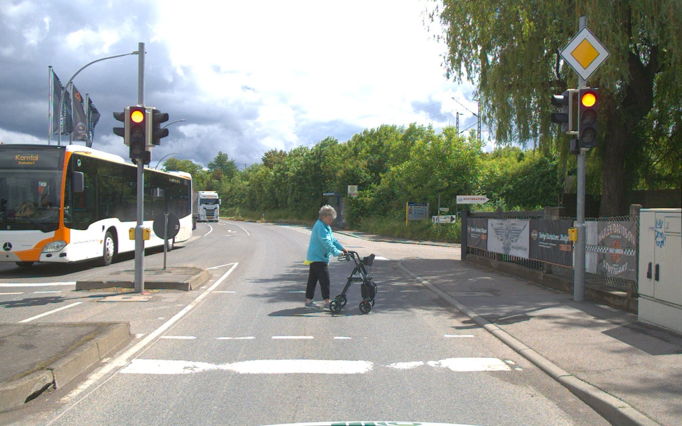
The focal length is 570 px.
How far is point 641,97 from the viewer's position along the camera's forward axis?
61.8 ft

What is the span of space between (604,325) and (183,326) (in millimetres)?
5344

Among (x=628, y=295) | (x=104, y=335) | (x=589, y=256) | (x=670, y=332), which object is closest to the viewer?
(x=104, y=335)

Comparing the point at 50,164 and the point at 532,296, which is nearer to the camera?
the point at 532,296

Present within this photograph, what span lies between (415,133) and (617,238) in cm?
3315

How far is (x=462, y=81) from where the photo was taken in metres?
15.9

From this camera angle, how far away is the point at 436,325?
7635mm

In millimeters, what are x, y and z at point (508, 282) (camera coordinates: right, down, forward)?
(3237, 1395, 11456)

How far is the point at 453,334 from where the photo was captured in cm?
715

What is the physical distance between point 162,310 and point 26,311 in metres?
1.94

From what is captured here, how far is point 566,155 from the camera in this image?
793 inches

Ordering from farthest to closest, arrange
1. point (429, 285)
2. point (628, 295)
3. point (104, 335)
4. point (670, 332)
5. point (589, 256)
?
point (429, 285) → point (589, 256) → point (628, 295) → point (670, 332) → point (104, 335)

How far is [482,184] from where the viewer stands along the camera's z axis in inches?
1503

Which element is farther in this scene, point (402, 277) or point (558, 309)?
point (402, 277)

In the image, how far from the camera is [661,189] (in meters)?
19.9

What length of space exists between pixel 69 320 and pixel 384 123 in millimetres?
46065

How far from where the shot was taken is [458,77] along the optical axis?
52.3 feet

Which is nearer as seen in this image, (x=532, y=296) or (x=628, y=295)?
(x=628, y=295)

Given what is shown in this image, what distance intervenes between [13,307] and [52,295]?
1.25 metres

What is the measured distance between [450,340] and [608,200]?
15.8 m

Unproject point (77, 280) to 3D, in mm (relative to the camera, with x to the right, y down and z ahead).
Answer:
(-5777, 1459, 12327)

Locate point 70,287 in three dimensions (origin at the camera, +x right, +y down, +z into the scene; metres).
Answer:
(-5.42, 1.45, 11.25)

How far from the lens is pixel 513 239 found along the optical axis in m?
13.2
